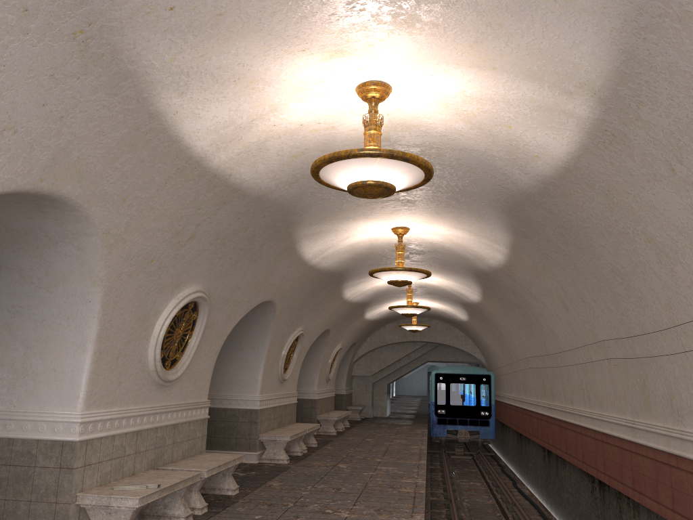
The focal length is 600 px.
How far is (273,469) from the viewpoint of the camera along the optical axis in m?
10.5

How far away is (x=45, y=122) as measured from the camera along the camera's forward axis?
3.80 metres

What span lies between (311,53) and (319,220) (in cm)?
409

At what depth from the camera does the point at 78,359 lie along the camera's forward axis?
562 cm

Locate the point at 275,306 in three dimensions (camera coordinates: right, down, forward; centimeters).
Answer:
(-126, 82, 1065)

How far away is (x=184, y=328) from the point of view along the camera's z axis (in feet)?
24.3

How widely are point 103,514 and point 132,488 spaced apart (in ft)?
1.16

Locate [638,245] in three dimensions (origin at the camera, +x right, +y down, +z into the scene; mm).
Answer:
(2619, -131, 5383)

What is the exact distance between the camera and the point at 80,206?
4643 millimetres

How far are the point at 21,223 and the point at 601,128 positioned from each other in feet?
15.2

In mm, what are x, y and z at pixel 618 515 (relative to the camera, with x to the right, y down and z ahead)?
(3623, 3407, 8003)

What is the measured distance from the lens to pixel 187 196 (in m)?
5.72

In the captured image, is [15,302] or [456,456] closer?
[15,302]

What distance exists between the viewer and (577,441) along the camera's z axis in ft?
32.1

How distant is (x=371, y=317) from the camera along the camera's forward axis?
19.8 meters

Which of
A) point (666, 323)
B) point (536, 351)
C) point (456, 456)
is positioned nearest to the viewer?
point (666, 323)

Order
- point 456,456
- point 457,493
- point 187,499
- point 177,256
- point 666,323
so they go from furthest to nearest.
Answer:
point 456,456 > point 457,493 > point 187,499 > point 177,256 > point 666,323

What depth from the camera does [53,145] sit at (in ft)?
13.1

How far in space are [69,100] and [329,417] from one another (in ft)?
47.2

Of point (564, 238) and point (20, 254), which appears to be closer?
point (20, 254)

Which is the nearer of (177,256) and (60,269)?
(60,269)

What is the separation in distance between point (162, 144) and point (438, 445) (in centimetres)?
2175

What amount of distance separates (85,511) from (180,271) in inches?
99.9
